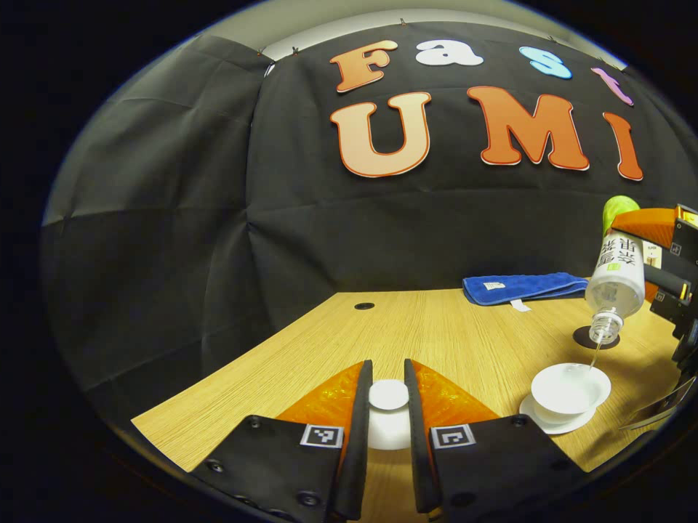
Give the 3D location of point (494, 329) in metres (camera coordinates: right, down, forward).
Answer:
(0.262, 0.144, 0.349)

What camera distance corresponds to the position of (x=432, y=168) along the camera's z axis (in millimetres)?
554

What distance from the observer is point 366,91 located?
21.64 inches

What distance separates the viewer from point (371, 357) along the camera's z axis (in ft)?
1.085

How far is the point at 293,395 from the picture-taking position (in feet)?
0.787

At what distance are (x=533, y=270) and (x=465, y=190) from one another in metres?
0.329

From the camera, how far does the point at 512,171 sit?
464mm

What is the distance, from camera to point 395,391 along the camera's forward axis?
0.100 meters

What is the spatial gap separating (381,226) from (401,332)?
0.359 meters

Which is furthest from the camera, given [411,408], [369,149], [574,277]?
[369,149]

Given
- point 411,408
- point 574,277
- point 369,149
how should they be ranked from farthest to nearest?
point 369,149, point 574,277, point 411,408

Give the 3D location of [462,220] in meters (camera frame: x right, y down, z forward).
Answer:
(0.303, -0.129, 0.567)

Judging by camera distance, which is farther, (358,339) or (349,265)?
(349,265)

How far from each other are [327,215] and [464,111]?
54.8cm

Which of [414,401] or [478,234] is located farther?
[478,234]

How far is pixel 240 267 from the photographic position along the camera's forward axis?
2.290 ft

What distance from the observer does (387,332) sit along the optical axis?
1.400 ft

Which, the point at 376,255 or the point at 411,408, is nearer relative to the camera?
the point at 411,408

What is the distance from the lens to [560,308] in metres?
0.335

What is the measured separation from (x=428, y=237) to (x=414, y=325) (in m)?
0.297

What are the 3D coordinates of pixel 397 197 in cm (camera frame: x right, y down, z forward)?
(13.0, -20.2, 61.3)

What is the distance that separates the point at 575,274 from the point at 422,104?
0.736m

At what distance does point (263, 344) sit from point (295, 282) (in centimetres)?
39.7
